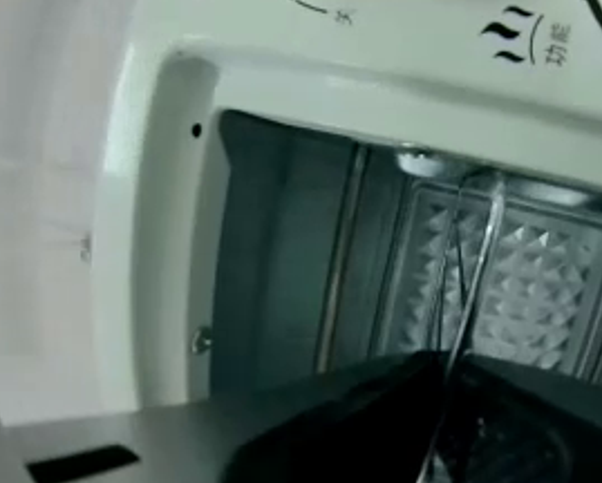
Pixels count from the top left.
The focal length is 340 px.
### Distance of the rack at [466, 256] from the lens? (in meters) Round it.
The distance between the lens and the rack at [466, 256] is 0.27 meters.

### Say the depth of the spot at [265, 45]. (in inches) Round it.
From the viewpoint of this photo, the spot at [265, 45] is 2 inches away.

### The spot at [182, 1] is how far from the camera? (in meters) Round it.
The spot at [182, 1] sits 0.06 meters from the camera.

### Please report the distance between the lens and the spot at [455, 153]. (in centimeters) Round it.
The camera sees the spot at [455, 153] at a depth of 5 centimeters.

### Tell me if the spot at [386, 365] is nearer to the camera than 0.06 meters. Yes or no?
no

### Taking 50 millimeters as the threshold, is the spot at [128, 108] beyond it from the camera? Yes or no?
yes

